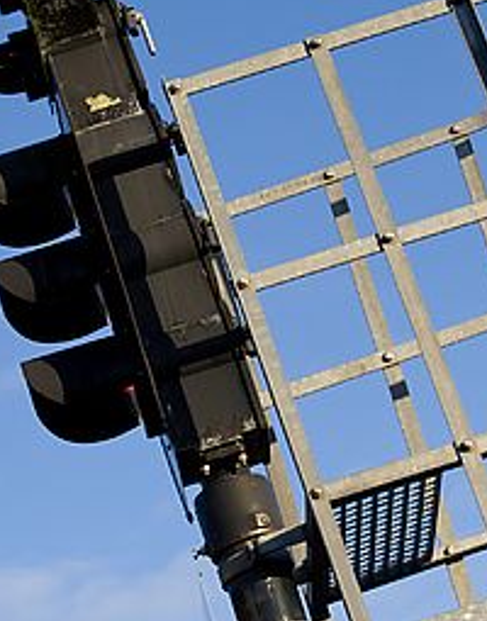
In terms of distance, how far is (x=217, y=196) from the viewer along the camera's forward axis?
1069 cm

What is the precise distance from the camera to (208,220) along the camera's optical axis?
1095 cm

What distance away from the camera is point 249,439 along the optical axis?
10789 millimetres

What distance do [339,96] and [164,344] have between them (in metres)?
1.35

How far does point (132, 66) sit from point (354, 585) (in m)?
2.92

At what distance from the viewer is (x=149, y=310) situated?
10.9 meters

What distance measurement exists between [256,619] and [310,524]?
654 millimetres

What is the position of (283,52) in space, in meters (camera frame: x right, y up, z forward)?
(0.18, 1.15, 11.00)

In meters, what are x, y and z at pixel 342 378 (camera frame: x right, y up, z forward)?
(0.42, -0.29, 10.50)

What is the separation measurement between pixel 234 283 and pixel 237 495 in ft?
3.21

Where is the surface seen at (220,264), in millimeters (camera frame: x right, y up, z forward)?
(-102, 205, 10971)

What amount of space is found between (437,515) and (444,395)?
719 millimetres

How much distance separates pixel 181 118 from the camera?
427 inches

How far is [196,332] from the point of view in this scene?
10.9 meters

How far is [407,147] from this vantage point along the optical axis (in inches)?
436

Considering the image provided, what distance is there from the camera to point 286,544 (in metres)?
10.4

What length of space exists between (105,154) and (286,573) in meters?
2.07

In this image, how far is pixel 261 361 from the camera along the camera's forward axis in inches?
404
